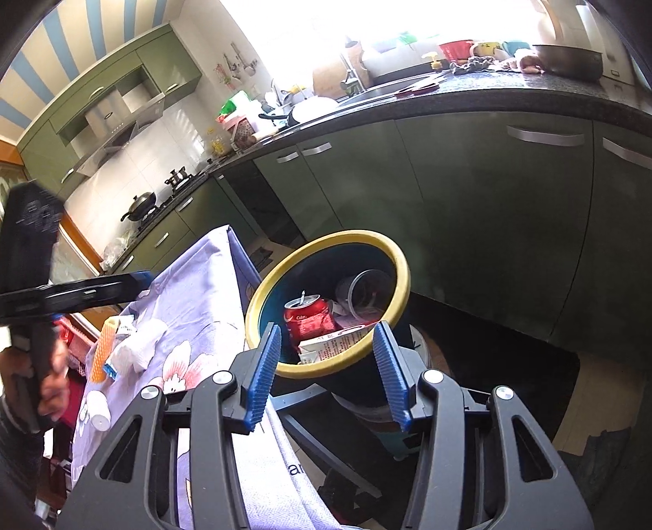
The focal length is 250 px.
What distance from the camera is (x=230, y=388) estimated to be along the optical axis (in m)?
0.080

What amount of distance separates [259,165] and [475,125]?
36.89 inches

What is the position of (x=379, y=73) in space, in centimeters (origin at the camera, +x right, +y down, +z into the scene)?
(24.4, -84.0, 81.6)

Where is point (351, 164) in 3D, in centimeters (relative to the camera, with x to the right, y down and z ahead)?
(7.8, -28.8, 64.7)

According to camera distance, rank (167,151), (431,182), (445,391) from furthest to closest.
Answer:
(167,151), (431,182), (445,391)

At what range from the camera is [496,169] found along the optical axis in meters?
0.350

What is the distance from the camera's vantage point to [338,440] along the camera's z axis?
70.7 cm

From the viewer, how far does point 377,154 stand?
551 mm

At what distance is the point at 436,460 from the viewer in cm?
4.3

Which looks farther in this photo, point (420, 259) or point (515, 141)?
point (420, 259)

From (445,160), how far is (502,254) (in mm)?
259

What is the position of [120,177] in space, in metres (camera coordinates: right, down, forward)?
(-1.855, -0.840, 1.626)

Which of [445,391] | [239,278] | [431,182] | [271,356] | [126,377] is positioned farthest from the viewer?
[239,278]

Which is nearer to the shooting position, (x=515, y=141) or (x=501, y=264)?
(x=515, y=141)

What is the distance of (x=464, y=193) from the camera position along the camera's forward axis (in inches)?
17.66

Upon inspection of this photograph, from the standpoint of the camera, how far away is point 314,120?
2.228 ft

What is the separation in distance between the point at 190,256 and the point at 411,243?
60.3 centimetres

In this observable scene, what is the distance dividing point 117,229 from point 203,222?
3.172 feet

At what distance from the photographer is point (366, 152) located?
0.569m

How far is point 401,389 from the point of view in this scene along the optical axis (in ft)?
0.240

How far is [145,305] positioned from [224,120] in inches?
39.11

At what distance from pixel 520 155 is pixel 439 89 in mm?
191

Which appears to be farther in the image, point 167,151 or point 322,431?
point 167,151
